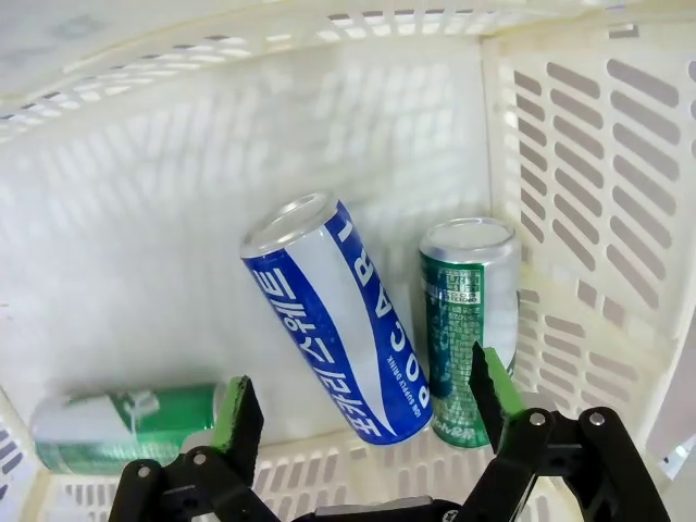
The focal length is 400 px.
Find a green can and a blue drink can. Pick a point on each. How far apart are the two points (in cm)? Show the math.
Green can: at (471, 315), depth ≈ 18.3 cm
Blue drink can: at (332, 315), depth ≈ 16.4 cm
Difference in the image plane ≈ 6.6 cm
Depth difference = 18.3 − 16.4 = 1.9 cm
Total distance = √(difference in the image plane² + depth difference²) = √(6.6² + 1.9²) = 6.9 cm
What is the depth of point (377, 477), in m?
0.22
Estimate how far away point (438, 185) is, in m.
0.20
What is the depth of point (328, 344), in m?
0.17
